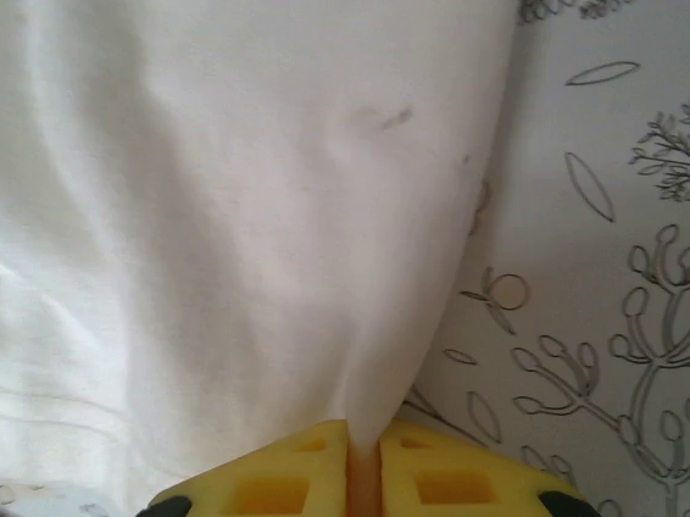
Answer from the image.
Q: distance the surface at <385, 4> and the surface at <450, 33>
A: 1.3 cm
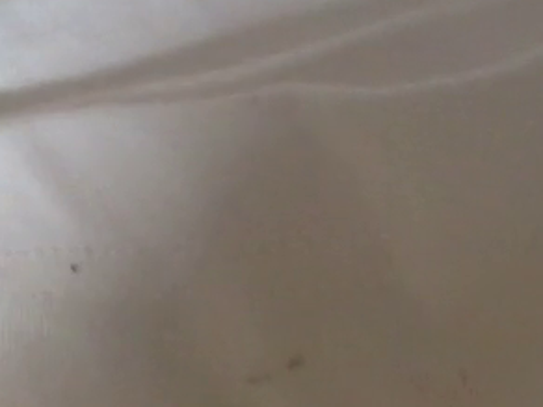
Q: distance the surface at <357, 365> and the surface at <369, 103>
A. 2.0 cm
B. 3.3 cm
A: B.
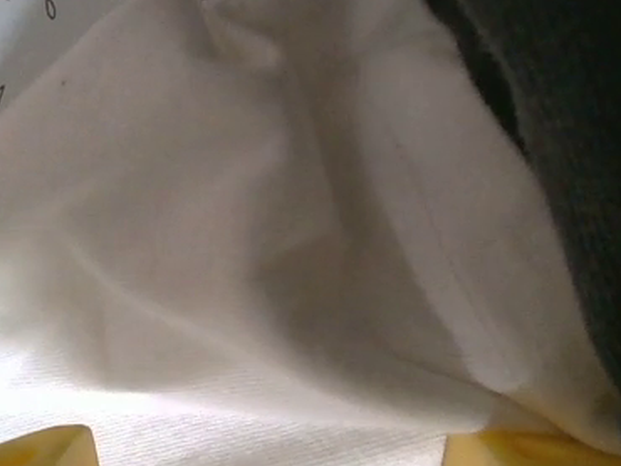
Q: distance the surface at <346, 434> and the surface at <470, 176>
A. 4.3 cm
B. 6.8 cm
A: A.
